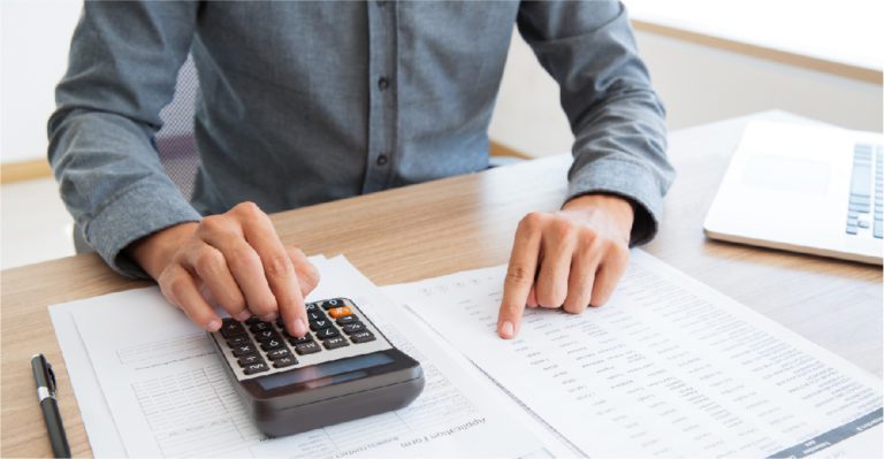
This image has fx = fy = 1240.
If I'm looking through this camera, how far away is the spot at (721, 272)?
~35.1 inches
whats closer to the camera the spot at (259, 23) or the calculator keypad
The calculator keypad
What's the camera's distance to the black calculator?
~27.9 inches
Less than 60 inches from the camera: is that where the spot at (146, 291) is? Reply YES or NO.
YES
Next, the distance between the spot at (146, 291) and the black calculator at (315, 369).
~7.4 inches
